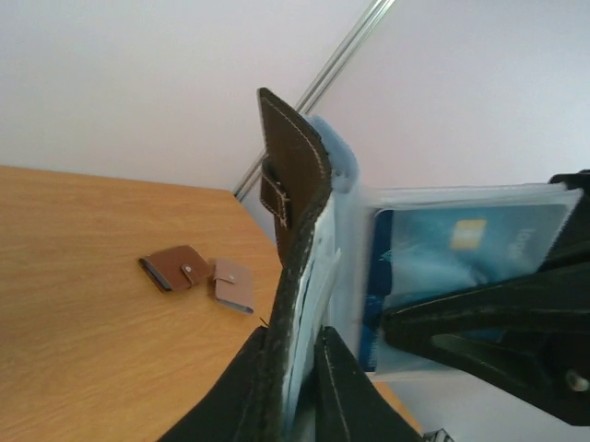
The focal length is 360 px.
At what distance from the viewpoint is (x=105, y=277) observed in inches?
19.71

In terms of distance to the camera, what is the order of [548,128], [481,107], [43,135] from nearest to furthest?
[43,135] < [548,128] < [481,107]

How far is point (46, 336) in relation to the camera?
392 mm

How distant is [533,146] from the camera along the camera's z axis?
0.65 metres

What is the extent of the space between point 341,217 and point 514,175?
27.11 inches

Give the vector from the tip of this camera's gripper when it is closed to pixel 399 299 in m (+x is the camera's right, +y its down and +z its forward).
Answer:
(0.037, -0.005, 0.030)

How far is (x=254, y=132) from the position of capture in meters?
0.86

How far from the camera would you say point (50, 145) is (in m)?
0.56

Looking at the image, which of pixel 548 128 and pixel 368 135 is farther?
pixel 368 135

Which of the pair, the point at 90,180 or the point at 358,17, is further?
the point at 358,17

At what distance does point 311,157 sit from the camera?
12.0cm

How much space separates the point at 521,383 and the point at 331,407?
0.10 m

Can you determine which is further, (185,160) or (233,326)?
(185,160)

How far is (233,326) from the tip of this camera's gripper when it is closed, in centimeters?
52.1

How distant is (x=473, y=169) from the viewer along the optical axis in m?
0.70

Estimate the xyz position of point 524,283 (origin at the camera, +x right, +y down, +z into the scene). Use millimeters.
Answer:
(73, 20, 113)

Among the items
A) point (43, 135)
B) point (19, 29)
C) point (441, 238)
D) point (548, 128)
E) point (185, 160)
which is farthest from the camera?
point (185, 160)

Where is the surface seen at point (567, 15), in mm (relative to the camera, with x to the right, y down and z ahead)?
(476, -352, 620)

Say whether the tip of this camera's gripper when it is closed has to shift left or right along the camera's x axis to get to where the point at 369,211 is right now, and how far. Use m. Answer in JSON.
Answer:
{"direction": "right", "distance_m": 0.022}

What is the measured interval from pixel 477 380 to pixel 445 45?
672mm

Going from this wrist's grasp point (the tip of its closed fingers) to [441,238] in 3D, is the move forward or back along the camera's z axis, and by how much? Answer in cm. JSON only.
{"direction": "forward", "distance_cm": 1.8}

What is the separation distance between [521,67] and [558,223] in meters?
0.70

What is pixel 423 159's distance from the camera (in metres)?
0.75

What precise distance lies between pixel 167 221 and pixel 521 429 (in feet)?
2.53

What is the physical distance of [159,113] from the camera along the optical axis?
0.66 metres

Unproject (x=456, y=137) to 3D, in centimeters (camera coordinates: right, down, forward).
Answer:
(33.0, -16.2, 71.9)

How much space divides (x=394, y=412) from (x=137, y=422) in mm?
420
